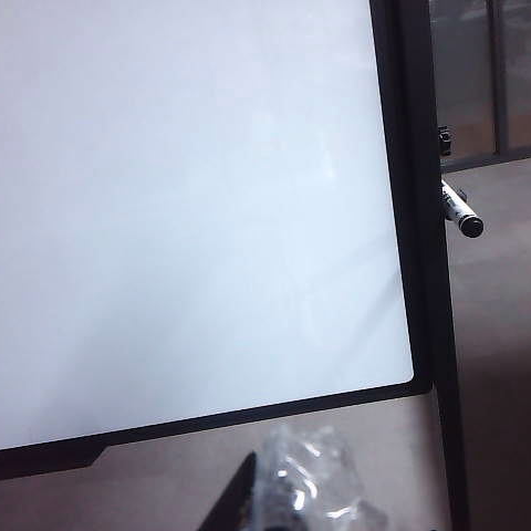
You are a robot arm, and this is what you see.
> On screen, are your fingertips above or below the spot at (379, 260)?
Below.
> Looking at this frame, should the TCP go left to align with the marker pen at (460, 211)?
Nope.
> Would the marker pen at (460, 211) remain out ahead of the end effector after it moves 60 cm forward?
Nope.
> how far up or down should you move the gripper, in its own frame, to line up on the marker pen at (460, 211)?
Down by 9.1 cm.
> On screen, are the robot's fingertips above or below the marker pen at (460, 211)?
Below.
